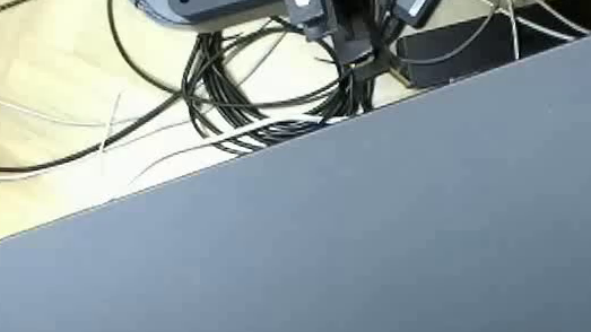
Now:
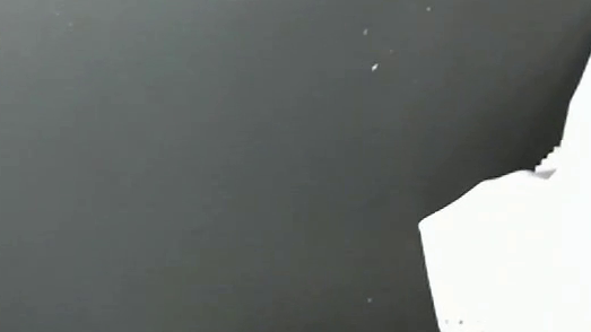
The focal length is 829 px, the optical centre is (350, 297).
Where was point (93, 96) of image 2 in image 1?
out of view
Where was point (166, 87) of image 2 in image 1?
out of view
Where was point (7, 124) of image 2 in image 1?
out of view
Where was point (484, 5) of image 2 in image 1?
out of view
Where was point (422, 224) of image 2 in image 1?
out of view
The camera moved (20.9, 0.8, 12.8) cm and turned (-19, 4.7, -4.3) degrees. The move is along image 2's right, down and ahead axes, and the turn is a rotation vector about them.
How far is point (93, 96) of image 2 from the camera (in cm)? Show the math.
Same point in image 1: out of view, so can't triangulate
Depth by eye ≈ 33.7 cm
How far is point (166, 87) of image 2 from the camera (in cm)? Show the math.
Same point in image 1: out of view, so can't triangulate
Depth by eye ≈ 33.1 cm
